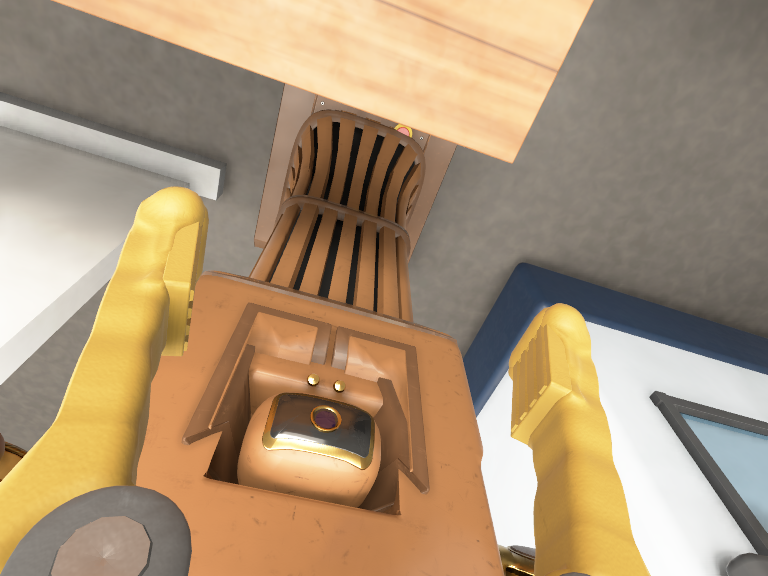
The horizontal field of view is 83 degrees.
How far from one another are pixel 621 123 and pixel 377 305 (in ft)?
3.452

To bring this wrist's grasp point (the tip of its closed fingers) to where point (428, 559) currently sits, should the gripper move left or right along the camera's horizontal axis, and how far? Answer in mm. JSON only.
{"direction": "right", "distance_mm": 34}

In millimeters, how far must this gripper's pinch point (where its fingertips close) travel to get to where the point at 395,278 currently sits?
527

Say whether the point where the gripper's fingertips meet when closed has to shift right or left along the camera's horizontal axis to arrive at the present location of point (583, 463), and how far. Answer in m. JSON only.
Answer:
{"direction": "right", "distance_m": 0.044}

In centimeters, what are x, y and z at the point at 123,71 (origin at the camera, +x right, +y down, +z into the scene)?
(-70.0, -58.2, 116.6)

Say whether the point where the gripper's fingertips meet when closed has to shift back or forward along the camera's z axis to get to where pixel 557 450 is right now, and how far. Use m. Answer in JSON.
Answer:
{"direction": "back", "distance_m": 0.038}

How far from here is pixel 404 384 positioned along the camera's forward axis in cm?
43.2

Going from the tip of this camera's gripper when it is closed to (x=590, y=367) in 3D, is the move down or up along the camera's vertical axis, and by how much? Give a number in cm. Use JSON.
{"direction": "down", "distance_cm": 2.2}

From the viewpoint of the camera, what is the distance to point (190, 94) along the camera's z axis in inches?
47.09

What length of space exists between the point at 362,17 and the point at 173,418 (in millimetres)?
364

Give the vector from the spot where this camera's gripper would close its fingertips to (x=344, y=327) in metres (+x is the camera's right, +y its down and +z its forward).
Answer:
(-0.041, 0.045, 0.353)

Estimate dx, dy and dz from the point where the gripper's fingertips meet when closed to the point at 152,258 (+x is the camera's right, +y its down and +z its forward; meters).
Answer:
(-0.048, -0.006, -0.040)

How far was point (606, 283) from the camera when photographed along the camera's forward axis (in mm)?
1515

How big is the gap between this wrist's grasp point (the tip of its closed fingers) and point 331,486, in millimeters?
238

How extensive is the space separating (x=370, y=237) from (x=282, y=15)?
406mm

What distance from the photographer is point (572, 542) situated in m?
0.075

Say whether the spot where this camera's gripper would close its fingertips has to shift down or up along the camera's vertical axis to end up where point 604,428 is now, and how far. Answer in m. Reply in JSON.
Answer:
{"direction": "down", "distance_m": 0.033}

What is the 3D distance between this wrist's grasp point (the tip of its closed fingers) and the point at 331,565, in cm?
23.0

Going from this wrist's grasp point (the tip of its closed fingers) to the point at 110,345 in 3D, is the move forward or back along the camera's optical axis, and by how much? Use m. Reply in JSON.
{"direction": "back", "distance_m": 0.061}

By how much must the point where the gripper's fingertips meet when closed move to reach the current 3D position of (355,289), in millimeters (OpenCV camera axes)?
(-37, 3, 470)
